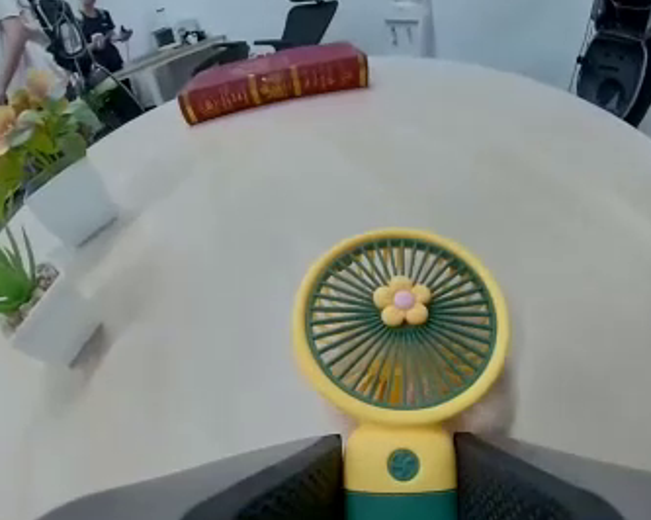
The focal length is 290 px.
Prompt: Along the viewing direction, how far away is pixel (343, 128)?
Response: about 12.8 in

Prompt: From the camera's viewpoint, is pixel (618, 128) closer in than pixel (229, 393)? Answer yes or no.
Response: no

Prompt: Between pixel (343, 128) and pixel (358, 319), how far is it?
Response: about 10.7 in

Prompt: Distance of pixel (317, 143) relative to pixel (618, 128)?
Response: about 16.8 in

Prompt: Seen from the camera, which is farther off, pixel (317, 143) or pixel (485, 491)?
Response: pixel (317, 143)

